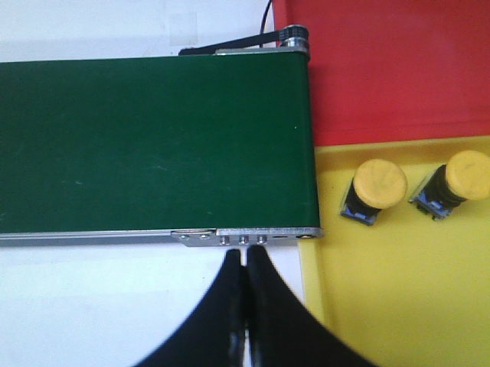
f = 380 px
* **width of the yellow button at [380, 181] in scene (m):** 0.037
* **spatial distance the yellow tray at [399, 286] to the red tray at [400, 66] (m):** 0.219
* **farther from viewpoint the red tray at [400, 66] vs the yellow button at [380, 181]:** red tray
